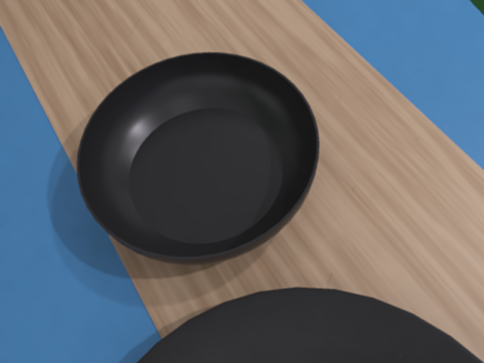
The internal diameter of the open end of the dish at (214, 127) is 145 millimetres.
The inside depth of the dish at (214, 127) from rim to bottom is 34 millimetres.
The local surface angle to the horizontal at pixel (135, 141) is 33°.
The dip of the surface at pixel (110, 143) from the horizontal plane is 52°.
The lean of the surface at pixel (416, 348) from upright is 68°.
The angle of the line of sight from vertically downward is 29°.
